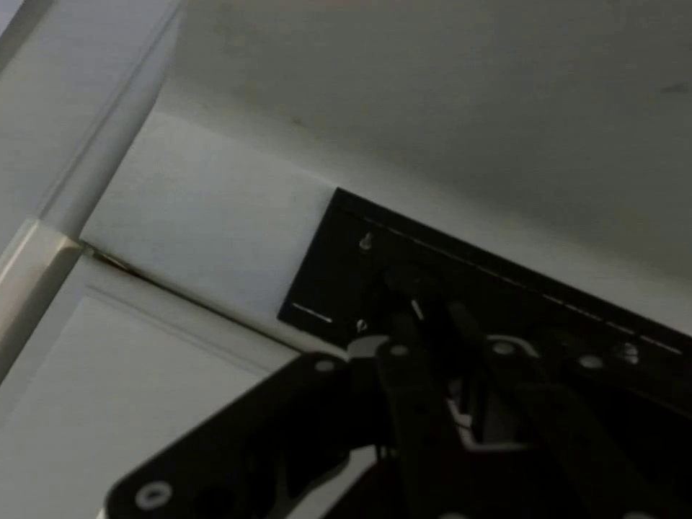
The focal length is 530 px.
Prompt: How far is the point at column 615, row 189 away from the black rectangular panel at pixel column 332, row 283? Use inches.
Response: 3.6 in

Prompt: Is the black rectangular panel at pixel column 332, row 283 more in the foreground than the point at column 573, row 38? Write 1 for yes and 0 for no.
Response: 0

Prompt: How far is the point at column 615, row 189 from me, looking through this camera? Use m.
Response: 0.157 m

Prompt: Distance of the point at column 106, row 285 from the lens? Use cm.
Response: 19.4 cm

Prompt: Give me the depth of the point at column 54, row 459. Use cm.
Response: 17.4 cm

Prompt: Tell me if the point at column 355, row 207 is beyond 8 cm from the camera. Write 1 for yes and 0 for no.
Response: 1

